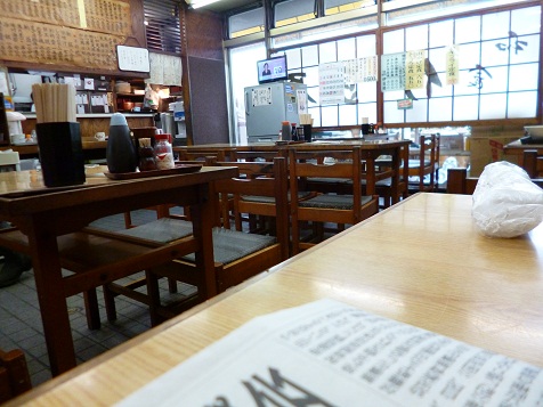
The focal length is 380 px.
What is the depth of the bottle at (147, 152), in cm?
113.3
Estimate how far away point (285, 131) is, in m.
3.312
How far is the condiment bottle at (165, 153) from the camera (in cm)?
118.0
